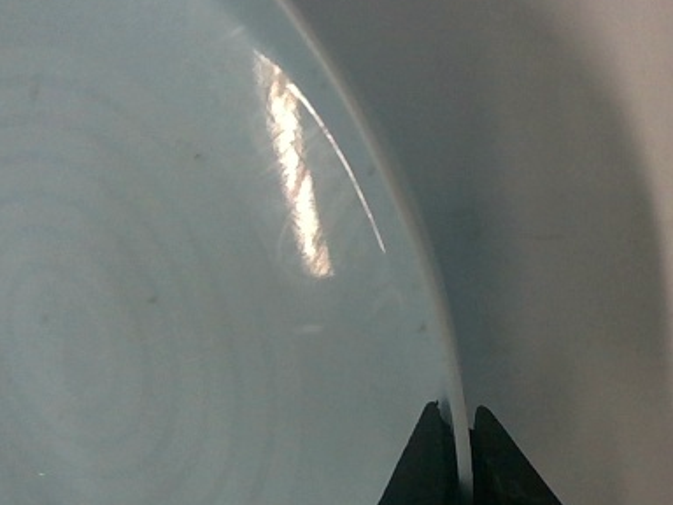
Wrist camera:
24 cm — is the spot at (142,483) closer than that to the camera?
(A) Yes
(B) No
(A) Yes
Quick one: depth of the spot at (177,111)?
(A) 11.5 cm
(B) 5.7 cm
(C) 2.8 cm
(A) 11.5 cm
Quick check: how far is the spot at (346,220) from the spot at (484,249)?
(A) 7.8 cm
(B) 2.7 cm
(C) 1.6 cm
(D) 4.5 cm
(B) 2.7 cm
